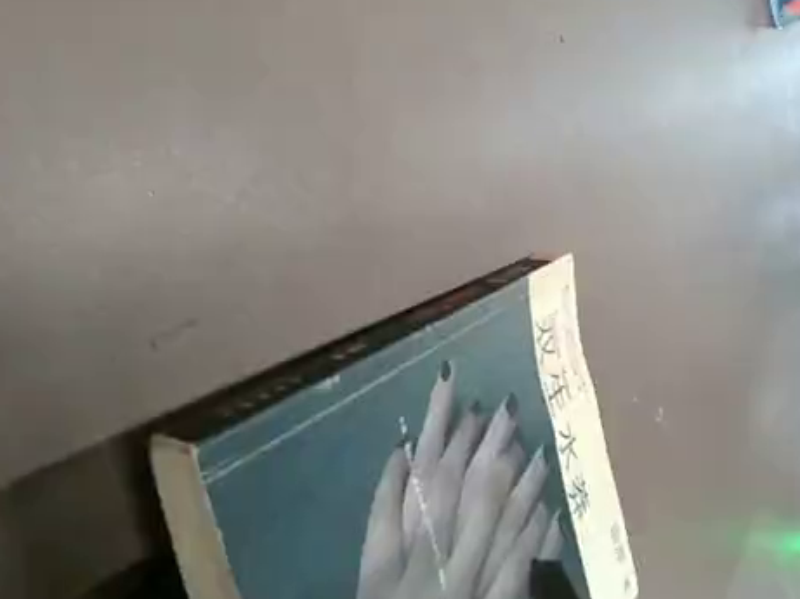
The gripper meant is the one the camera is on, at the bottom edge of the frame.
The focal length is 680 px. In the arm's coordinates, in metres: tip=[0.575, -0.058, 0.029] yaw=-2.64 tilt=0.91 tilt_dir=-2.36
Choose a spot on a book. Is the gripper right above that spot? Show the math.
Book: pixel (365, 497)
Where the gripper would land: (361, 576)
Offset right in the picture ~ 0.003 m
Offset up in the picture ~ 0.018 m
Picture right, in the arm's axes = (cos(yaw), sin(yaw)) = (cos(-2.64), sin(-2.64)) = (-0.877, -0.481)
Picture up, in the arm's axes = (-sin(yaw), cos(yaw)) = (0.481, -0.877)
Move = offset right * picture right + offset up * picture up = 0.003 * (-0.877, -0.481) + 0.018 * (0.481, -0.877) = (0.006, -0.017) m
New position = tip + move = (0.575, -0.058) + (0.006, -0.017) = (0.581, -0.075) m
Distance to move = sqrt(0.006**2 + (-0.017)**2) = 0.018 m
Lined up (within 0.02 m)? 0.018 < 0.02, so yes
